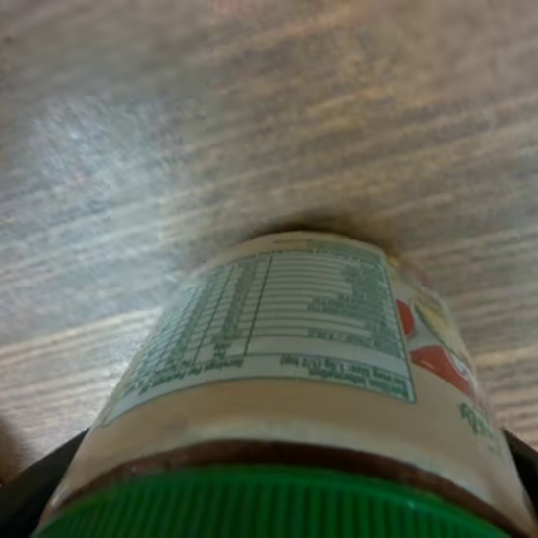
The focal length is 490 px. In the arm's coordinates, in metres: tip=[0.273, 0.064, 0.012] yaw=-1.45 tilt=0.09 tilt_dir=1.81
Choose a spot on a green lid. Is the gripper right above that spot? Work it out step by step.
Green lid: pixel (280, 505)
Going straight down, the gripper lands at: (306, 368)
Offset right in the image ~ 0.002 m
Offset up in the image ~ 0.028 m, after correcting for the viewing angle (in raw pixels, the point is below the landing spot)
Image right, in the arm's axes = (cos(yaw), sin(yaw)) = (cos(-1.45), sin(-1.45)) = (0.121, -0.993)
Image up, in the arm's axes = (-sin(yaw), cos(yaw)) = (0.993, 0.121)
Move = offset right * image right + offset up * image up = 0.002 * (0.121, -0.993) + 0.028 * (0.993, 0.121) = (0.028, 0.001) m
Target = tip + move = (0.273, 0.064) + (0.028, 0.001) = (0.301, 0.065) m
Length of the move = sqrt(0.028**2 + 0.001**2) = 0.028 m
Lined up (within 0.02 m)? 0.028 >= 0.02, so no
